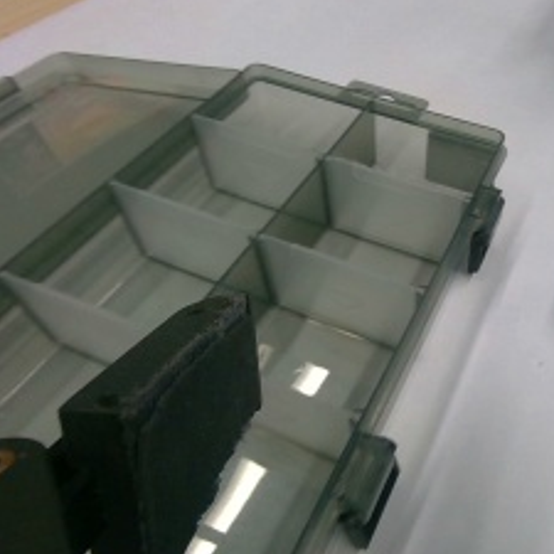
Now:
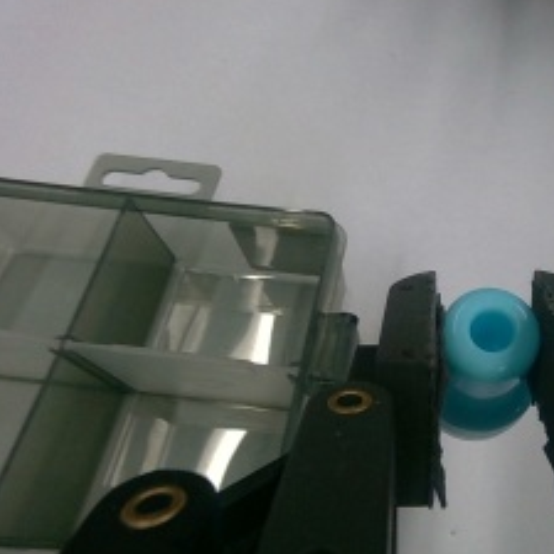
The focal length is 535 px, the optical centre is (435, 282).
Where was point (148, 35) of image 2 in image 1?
[372, 44]
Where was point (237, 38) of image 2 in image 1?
[433, 57]
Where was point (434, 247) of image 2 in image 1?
out of view
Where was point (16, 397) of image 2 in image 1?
[254, 216]
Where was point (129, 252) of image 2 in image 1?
[361, 134]
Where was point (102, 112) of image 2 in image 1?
[334, 79]
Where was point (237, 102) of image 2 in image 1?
[427, 91]
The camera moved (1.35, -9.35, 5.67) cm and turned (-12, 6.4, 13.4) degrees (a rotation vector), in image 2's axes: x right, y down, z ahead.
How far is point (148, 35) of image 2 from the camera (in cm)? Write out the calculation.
Match in image 1: (372, 44)
Lens distortion: small
With the camera's turn undone = (372, 44) rotated by (12, -6.4, -13.4) degrees = (222, -81)
Parallax in y = -81 - 35 = -116 px
Pixels from centre = -81 - 282 = -363 px
Depth = (focal length × move down - pixels from centre × move ahead) / parallax = (535 × (-9.35) - (-363) × 5.67) / (-116) = (-5002.25 - (-2058.21)) / (-116) = -2944.04 / (-116) = 25.4 cm
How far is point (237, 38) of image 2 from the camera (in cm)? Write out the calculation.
Match in image 1: (433, 57)
Lens distortion: small
With the camera's turn undone = (433, 57) rotated by (12, -6.4, -13.4) degrees = (296, -78)
Parallax in y = -78 - 38 = -116 px
Pixels from centre = -78 - 282 = -360 px
Depth = (focal length × move down - pixels from centre × move ahead) / parallax = (535 × (-9.35) - (-360) × 5.67) / (-116) = (-5002.25 - (-2041.2)) / (-116) = -2961.05 / (-116) = 25.5 cm
